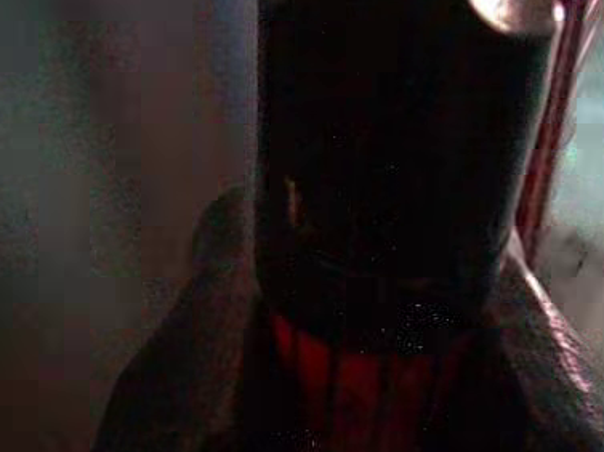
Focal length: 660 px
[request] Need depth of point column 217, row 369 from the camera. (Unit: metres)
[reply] 0.059
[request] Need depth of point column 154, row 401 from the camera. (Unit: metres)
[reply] 0.059
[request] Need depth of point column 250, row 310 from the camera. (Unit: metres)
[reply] 0.066
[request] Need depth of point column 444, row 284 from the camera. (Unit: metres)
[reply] 0.060
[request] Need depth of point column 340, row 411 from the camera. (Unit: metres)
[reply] 0.068
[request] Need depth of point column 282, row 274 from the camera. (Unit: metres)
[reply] 0.063
